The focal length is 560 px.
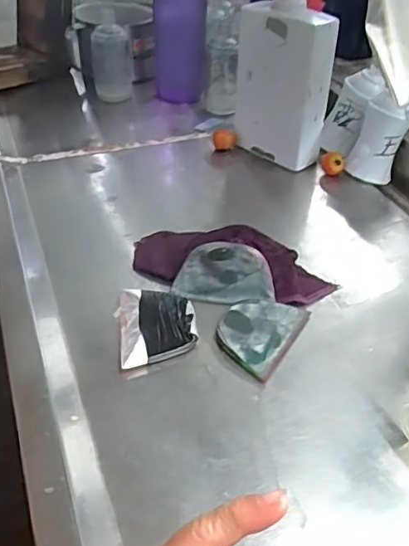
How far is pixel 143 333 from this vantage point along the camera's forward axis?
0.442 metres

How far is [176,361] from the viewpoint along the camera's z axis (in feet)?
1.403

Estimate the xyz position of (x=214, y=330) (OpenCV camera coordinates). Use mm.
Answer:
(8, 46, 451)

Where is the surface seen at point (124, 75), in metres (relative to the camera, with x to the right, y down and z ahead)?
(-0.117, -0.290, 0.811)

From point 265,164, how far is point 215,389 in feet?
1.185

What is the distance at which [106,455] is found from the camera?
1.208 feet

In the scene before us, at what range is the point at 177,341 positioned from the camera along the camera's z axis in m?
0.436

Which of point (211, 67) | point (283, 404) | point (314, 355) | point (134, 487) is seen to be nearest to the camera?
point (134, 487)

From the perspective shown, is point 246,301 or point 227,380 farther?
point 246,301

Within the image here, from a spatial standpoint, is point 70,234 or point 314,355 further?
point 70,234

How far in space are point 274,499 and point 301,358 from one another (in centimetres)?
21.8

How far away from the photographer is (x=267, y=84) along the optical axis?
0.636 meters

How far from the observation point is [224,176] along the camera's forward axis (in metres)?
0.685

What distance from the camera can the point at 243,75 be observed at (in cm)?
66.3

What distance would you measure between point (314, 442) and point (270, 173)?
386mm

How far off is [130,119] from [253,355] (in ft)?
1.614

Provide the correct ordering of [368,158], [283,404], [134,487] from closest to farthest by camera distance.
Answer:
1. [134,487]
2. [283,404]
3. [368,158]

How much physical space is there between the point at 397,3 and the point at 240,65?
0.255 m

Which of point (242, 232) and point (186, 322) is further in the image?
point (242, 232)

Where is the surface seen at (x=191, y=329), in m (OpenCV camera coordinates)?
(-0.010, 0.045, 0.445)

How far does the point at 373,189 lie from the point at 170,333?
0.330 metres

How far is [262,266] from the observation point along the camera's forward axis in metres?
0.486

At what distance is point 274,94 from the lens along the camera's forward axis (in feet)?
2.077
